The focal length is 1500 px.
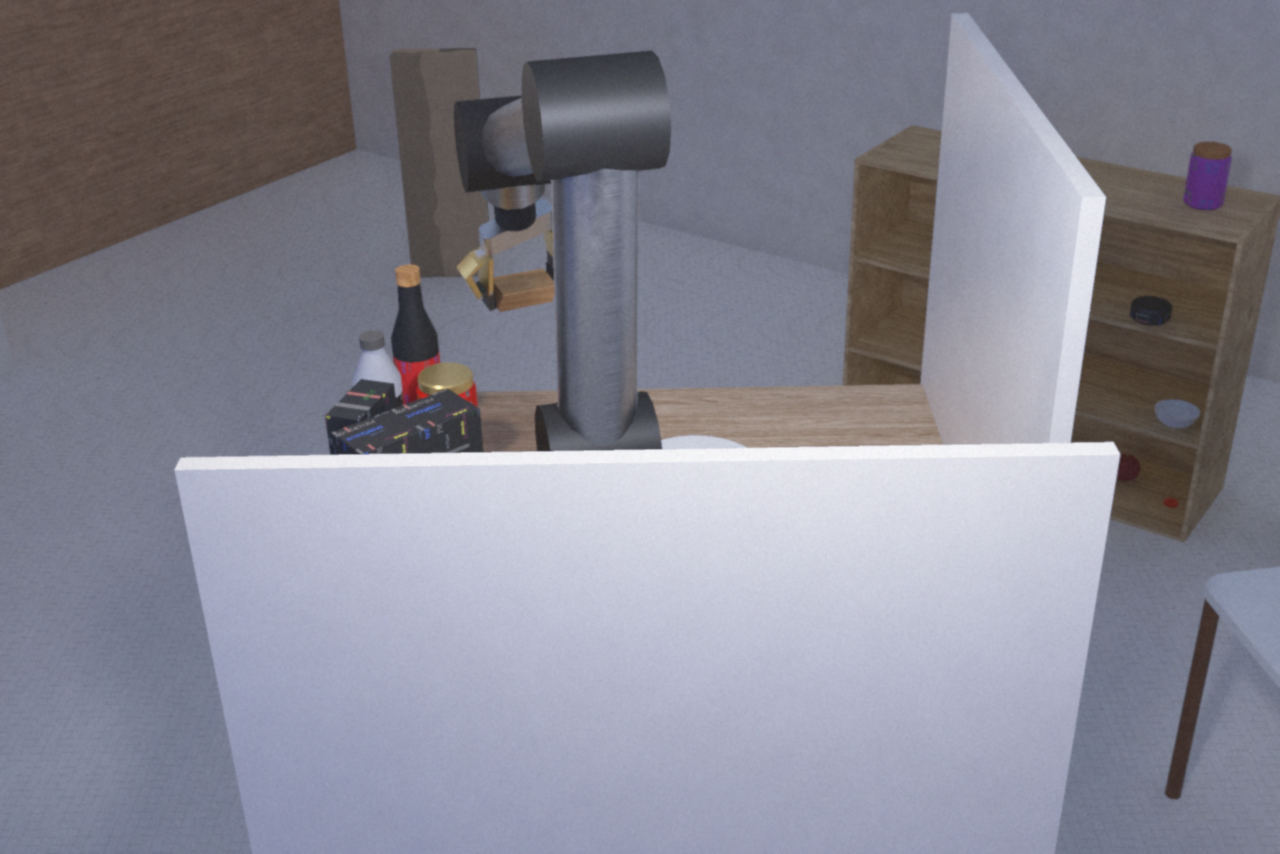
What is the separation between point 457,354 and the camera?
166.18 inches

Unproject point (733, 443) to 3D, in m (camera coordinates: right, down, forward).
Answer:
(0.119, 0.021, 1.906)

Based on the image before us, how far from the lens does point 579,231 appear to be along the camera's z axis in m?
1.385

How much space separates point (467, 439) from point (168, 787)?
1.420m

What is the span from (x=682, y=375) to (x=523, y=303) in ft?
6.990

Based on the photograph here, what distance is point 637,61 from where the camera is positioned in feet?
4.356

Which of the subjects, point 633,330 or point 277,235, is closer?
point 633,330

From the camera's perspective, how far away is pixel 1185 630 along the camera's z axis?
307.0 centimetres

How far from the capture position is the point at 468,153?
171.3 cm

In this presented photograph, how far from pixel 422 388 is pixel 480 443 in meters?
0.221

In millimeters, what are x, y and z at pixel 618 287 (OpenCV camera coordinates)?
(-20, -133, 1425)

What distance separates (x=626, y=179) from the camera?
1.365m

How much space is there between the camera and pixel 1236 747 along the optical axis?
2764mm

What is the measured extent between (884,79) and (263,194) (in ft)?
7.579

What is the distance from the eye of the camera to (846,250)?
462.0 cm

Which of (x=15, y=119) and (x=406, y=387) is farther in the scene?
(x=15, y=119)

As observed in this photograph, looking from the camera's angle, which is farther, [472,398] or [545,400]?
[545,400]

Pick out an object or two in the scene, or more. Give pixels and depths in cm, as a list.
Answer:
- block [523, 289]: 196.1 cm
